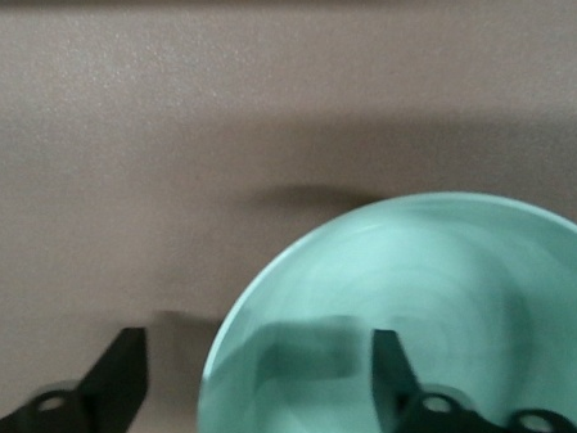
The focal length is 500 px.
Prompt: Compute the x-y correction (end-effector frame, no approach) needed to point the gripper at the bowl at column 490, row 303. A rough figure will do. Don't use digits.
Response: right by seven centimetres / up by two centimetres

